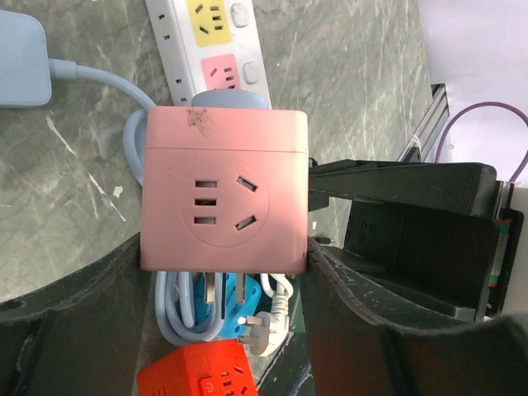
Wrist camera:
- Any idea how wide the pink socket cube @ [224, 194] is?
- 0.06 meters
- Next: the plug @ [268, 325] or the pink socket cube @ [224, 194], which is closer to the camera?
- the pink socket cube
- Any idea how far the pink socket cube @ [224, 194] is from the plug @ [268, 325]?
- 0.18 meters
